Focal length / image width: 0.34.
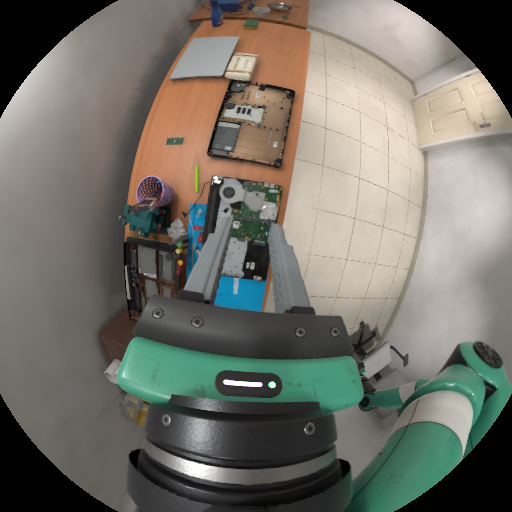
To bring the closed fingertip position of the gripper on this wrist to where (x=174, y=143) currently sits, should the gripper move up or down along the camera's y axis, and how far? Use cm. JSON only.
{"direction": "up", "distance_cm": 36.5}

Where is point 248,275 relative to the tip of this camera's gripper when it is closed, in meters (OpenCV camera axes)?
(-0.021, 0.094, 0.432)

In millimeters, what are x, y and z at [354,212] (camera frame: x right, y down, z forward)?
(851, -376, 1319)

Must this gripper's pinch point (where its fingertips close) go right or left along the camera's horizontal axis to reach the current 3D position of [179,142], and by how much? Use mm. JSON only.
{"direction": "left", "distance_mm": 260}

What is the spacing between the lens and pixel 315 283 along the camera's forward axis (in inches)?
57.13

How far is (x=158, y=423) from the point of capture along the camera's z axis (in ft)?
0.075

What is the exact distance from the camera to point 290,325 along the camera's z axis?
0.061m

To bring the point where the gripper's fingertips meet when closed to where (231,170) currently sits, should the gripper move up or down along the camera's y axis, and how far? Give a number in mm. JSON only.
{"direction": "up", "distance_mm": 251}

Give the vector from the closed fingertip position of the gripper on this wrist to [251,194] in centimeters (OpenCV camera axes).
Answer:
(-1.0, -16.6, 36.1)

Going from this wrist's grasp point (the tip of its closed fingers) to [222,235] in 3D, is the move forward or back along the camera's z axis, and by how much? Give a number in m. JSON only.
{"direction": "back", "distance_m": 0.040}

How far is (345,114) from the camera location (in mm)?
1091

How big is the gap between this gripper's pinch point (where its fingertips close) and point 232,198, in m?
0.396

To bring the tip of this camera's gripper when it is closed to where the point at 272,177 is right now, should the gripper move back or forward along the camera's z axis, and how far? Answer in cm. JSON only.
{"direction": "forward", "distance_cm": 36.5}

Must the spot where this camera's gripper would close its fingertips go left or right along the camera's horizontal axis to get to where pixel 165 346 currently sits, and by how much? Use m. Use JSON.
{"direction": "left", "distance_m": 0.024}

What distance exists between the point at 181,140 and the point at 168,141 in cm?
5.1

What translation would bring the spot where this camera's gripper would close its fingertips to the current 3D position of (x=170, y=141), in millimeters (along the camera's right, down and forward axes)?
(-296, -376, 308)

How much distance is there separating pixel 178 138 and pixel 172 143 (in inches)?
1.08

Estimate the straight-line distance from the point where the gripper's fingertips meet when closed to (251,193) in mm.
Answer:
398

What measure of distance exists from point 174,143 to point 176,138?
0.020m

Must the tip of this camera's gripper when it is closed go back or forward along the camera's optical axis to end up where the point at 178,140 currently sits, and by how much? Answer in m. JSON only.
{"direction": "forward", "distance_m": 0.310}
